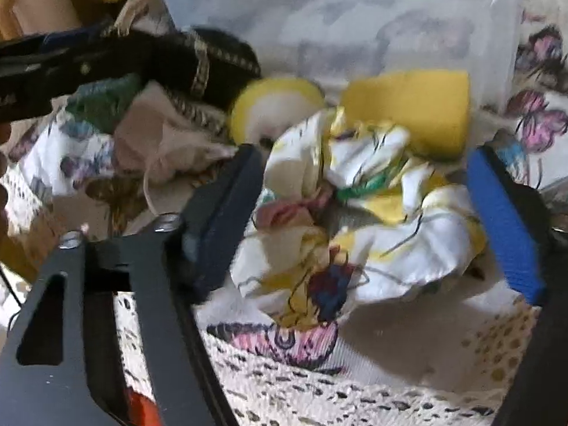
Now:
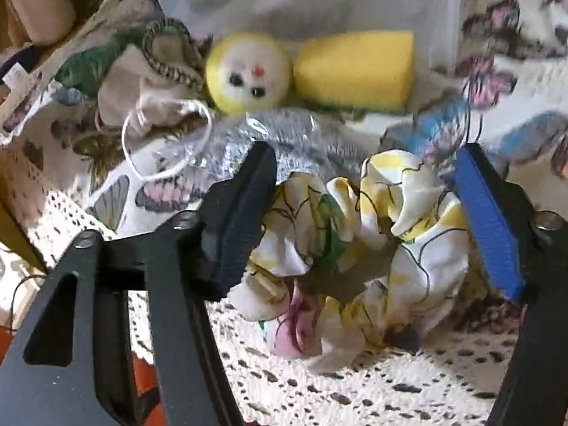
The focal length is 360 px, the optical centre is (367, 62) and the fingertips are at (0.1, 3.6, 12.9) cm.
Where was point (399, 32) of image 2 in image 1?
[453, 71]
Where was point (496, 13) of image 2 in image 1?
[539, 43]
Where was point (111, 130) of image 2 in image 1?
[128, 173]
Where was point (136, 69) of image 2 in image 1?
[159, 109]
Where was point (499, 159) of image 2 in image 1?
out of view
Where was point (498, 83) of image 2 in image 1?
[552, 122]
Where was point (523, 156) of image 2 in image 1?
out of view
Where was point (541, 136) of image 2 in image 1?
out of view
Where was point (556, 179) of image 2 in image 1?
out of view
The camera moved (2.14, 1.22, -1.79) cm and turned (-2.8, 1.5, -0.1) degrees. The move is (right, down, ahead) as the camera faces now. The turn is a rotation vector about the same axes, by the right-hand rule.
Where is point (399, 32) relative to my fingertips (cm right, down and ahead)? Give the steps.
In image 1: (453, 71)
Lens distortion: small
Corrected for the turn = (453, 71) rotated by (2.8, -1.5, 0.1) degrees = (443, 54)
Shift in x = 443 − 399 = 44 px
Pixels from centre = 443 − 367 = 76 px
Depth = (focal length × move right − pixels from centre × move ahead) ÷ shift = (360 × 2.14 − 76 × (-1.79)) ÷ 44 = (770.4 − (-136.04)) ÷ 44 = 906.44 ÷ 44 = 20.6 cm
Right of the camera = (x − centre x) × depth ÷ focal length = (399 − 367) × 20.6 ÷ 360 = 1.8 cm
Down from the camera = (y − centre y) × depth ÷ focal length = (32 − 62) × 20.6 ÷ 360 = -1.7 cm
From the fingertips = (right, down, depth) − fingertips = (1.8, -1.7, 20.6) − (0.1, 3.6, 12.9) = (1.7, -5.3, 7.7) cm
If I closed now, would that point be between the fingertips? no
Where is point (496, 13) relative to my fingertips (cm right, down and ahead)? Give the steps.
In image 1: (539, 43)
Lens distortion: too large to triangulate
Depth by eye ≈ 27.2 cm
Right of the camera ≈ 10.2 cm
Down from the camera ≈ -3.9 cm
From the fingertips = (right, down, depth) − fingertips = (10.2, -3.9, 27.2) − (0.1, 3.6, 12.9) = (10.1, -7.5, 14.3) cm
If I closed now, would that point be between the fingertips? no
